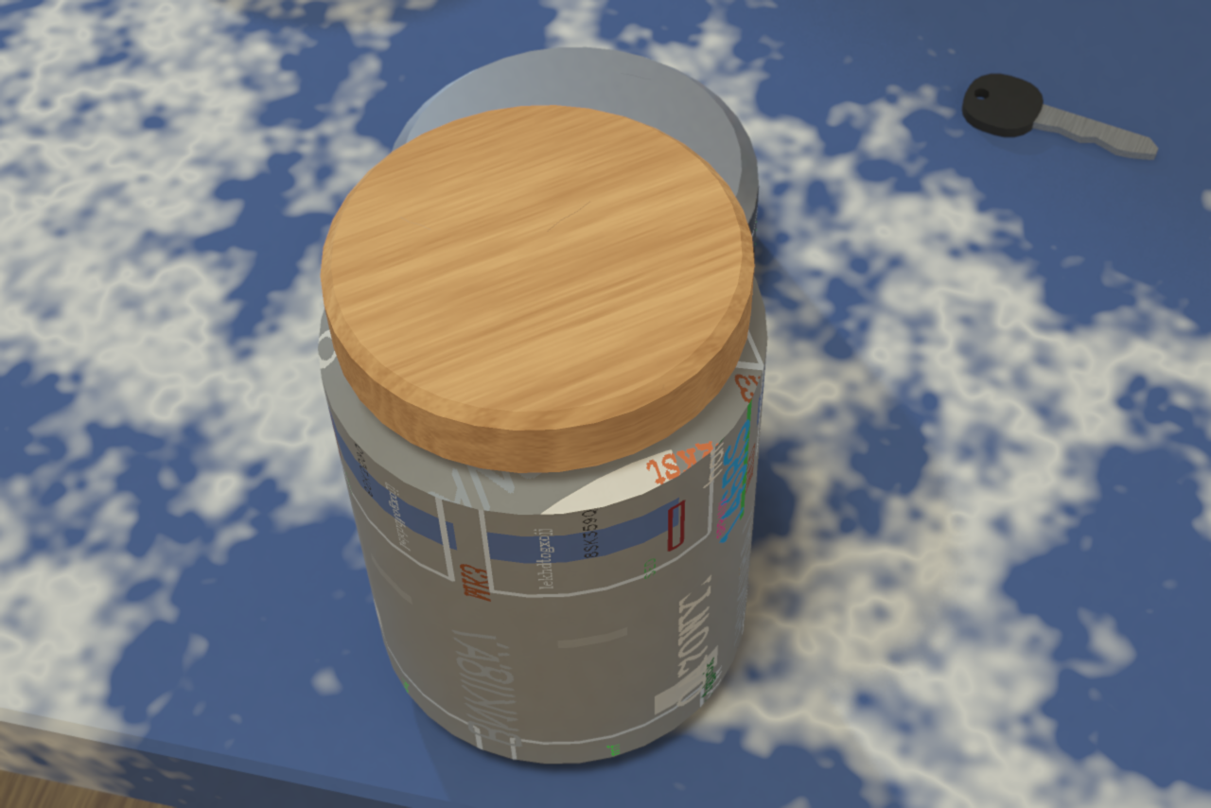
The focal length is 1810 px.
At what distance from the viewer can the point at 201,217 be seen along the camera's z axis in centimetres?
44.8

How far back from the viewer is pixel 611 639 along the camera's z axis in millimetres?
315

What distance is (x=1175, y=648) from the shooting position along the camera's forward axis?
14.55 inches

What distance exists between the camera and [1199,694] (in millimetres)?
363

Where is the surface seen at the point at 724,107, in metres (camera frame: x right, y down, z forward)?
(0.028, -0.069, 0.420)

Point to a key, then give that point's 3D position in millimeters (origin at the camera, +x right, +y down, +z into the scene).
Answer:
(1028, 112), at (108, -74, 460)

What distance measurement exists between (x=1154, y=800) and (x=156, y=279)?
0.835ft

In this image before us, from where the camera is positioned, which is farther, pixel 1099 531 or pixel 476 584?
pixel 1099 531

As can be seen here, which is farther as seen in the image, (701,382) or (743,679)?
(743,679)

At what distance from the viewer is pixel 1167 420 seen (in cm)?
40.4

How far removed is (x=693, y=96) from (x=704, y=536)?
0.484 feet

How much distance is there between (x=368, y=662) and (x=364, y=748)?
19 millimetres

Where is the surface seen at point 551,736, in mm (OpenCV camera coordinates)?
(-10, 63, 341)

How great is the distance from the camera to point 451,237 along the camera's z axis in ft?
0.951

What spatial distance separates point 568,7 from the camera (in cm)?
49.3

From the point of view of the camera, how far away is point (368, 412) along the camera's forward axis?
289 millimetres

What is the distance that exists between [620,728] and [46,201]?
0.696 feet

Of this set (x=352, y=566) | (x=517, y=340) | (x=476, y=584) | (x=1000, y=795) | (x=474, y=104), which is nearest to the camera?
(x=517, y=340)
